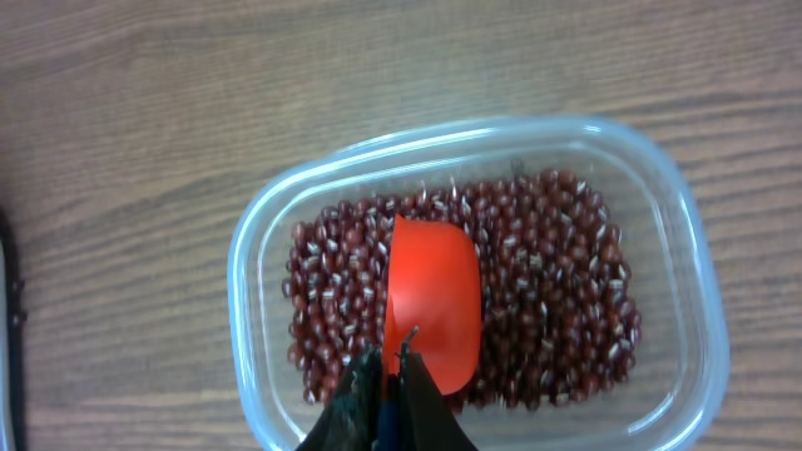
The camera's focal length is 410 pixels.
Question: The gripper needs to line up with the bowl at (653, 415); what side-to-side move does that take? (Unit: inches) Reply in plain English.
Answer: Roughly 4.6 in to the right for the bowl.

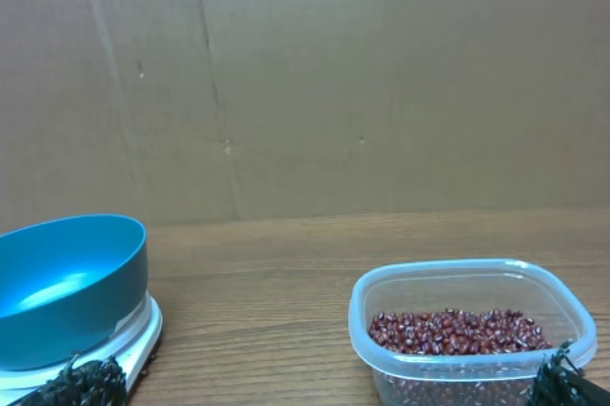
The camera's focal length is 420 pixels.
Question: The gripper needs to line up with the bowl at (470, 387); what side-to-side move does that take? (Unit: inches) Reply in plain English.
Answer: Roughly 3.4 in to the right for the bowl at (470, 387).

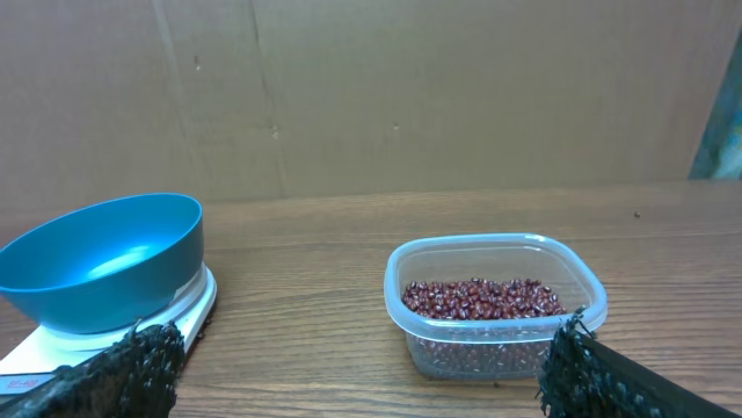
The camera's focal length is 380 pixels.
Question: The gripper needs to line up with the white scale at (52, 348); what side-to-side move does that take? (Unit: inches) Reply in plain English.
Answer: Roughly 10.8 in to the left for the white scale.

